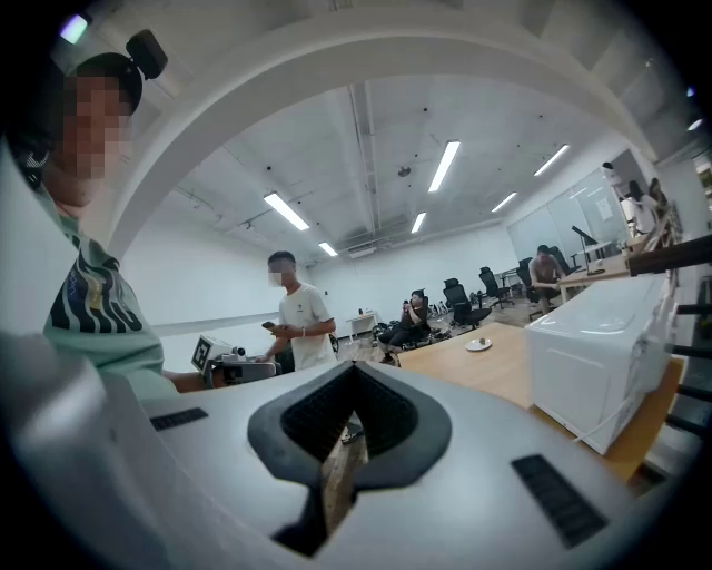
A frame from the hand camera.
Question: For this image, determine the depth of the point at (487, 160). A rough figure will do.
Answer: ~10 ft

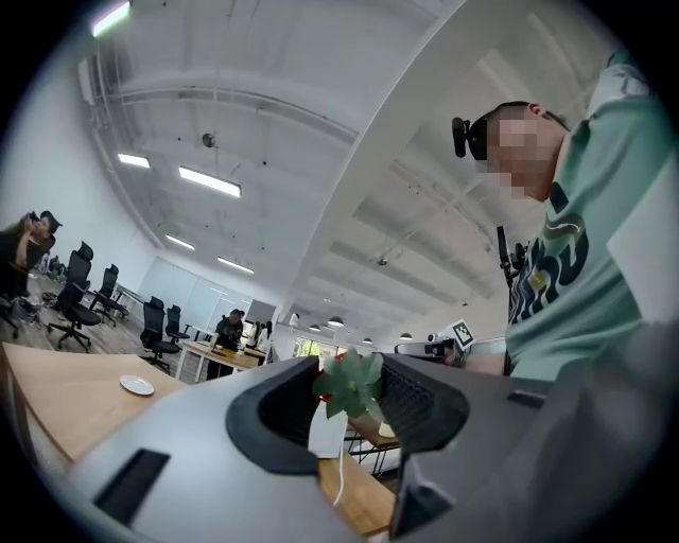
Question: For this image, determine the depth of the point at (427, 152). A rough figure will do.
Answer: ~5 ft

